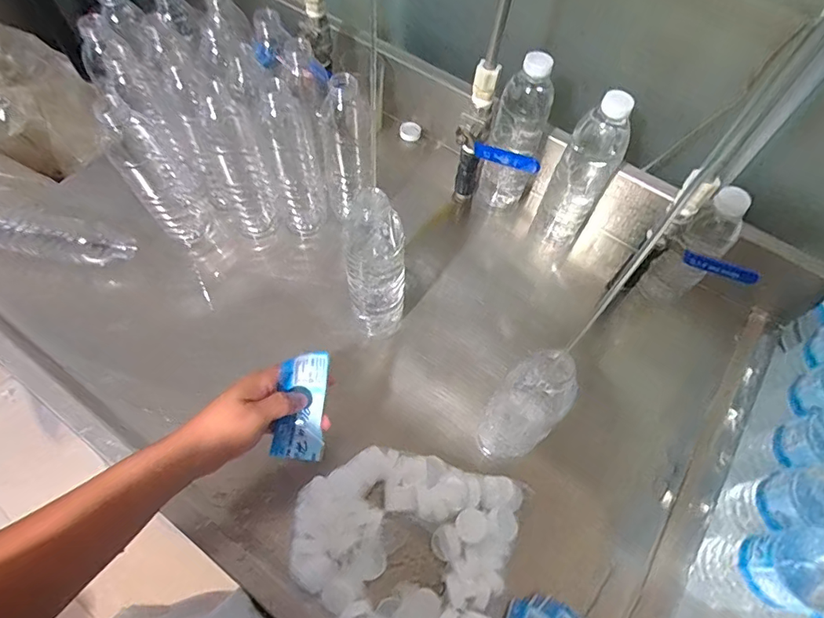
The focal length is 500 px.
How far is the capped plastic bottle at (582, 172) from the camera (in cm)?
60.5
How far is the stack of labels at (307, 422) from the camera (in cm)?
44.2
